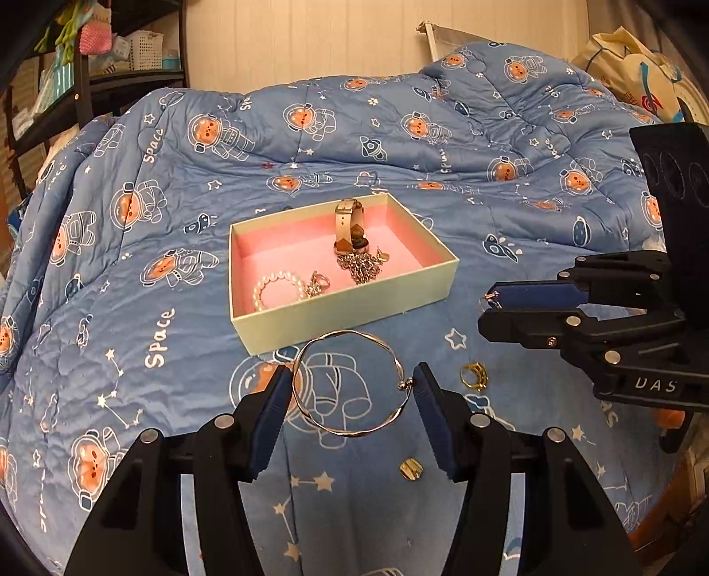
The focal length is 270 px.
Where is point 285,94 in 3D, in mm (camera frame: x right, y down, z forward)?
(-143, -428, 439)

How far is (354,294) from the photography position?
0.210 metres

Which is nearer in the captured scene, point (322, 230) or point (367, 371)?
point (367, 371)

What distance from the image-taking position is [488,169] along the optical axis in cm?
47.2

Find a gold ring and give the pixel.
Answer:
(474, 376)

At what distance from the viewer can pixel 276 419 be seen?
0.092 m

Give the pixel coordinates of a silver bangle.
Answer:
(349, 383)

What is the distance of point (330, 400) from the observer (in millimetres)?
188

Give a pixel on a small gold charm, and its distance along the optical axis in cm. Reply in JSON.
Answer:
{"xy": [410, 468], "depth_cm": 14.9}

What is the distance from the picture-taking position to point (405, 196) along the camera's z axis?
38.1cm

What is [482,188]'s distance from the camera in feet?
1.508

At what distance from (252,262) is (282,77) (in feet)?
3.938

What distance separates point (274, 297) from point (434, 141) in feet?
1.673

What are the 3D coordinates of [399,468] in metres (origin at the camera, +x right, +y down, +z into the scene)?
(0.030, 0.110, 0.150)

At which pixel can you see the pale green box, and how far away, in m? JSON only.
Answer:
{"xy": [341, 310], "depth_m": 0.217}

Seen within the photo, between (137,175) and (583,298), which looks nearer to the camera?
(583,298)

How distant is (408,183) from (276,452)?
481 mm

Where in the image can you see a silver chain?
[361, 268]

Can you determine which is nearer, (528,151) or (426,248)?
(426,248)

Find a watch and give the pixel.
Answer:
[349, 226]

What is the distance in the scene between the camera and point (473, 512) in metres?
0.043

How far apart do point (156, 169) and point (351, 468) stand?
502 millimetres

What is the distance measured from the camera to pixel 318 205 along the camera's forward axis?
304mm
